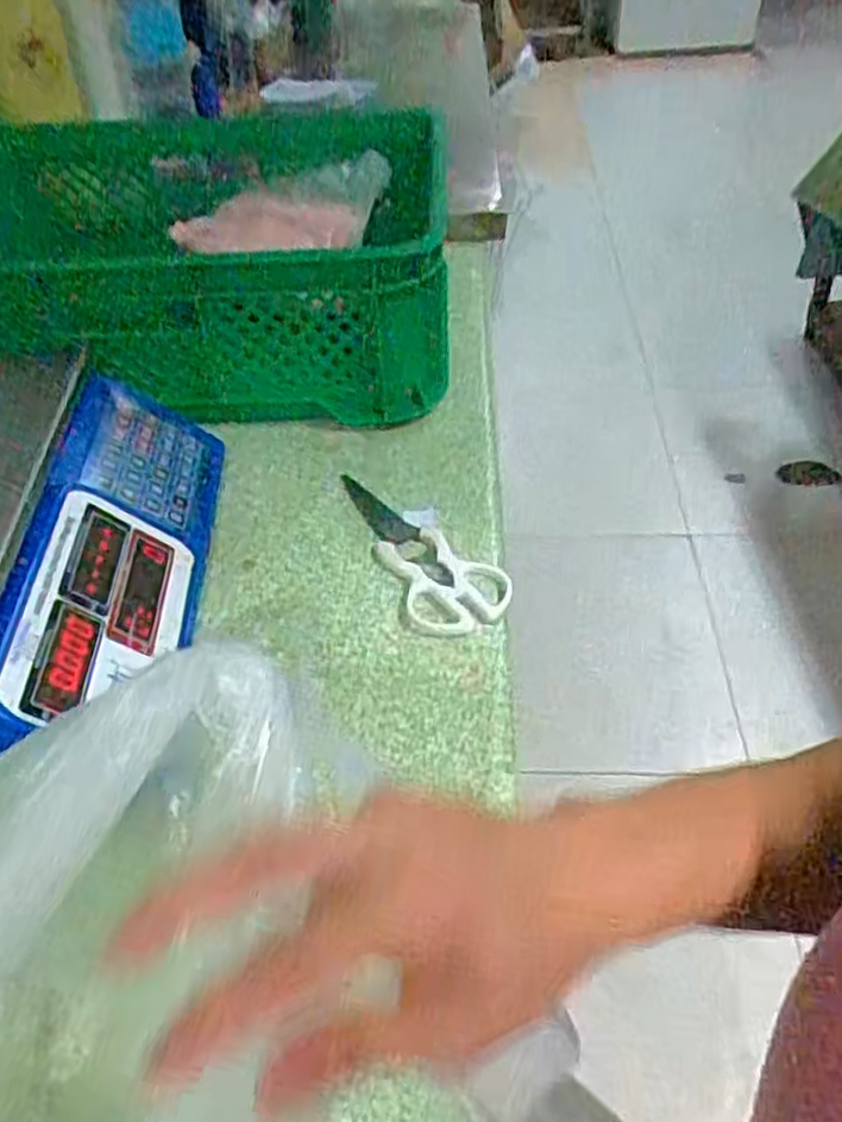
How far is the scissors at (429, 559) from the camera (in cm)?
64.9
